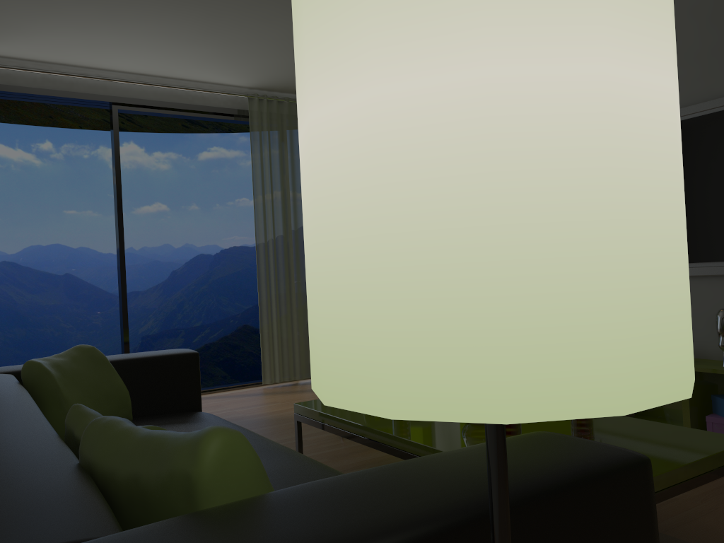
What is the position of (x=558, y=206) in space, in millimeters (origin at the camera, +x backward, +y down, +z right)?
(-353, -36, 111)

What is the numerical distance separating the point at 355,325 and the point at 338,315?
0.06ft

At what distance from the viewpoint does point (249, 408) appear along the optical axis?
465 centimetres

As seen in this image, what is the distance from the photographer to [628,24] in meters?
0.37

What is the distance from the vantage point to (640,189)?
371 mm

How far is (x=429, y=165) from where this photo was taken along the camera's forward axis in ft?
1.20

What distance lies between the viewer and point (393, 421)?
8.23 feet

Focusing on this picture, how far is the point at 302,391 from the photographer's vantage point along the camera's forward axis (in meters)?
5.24

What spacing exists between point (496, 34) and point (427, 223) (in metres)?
0.11

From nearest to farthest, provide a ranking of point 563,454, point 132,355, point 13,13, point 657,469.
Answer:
point 563,454 < point 657,469 < point 132,355 < point 13,13

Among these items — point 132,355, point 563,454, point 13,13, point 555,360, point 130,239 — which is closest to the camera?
point 555,360

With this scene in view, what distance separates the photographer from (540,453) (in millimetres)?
1023

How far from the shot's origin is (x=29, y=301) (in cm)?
1014

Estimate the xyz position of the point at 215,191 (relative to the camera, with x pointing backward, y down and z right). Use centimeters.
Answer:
(-1142, -146, -266)

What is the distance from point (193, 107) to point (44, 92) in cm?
115

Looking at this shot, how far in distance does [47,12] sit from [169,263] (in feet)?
25.2

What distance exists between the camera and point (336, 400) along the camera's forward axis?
1.37 feet

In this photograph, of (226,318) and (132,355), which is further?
(226,318)

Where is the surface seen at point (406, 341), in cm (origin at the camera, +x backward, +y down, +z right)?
(-37, 4, 3)

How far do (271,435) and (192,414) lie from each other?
1.11 meters

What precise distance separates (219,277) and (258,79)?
6.58m

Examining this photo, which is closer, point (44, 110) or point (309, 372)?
point (309, 372)

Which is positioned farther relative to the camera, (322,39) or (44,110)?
(44,110)
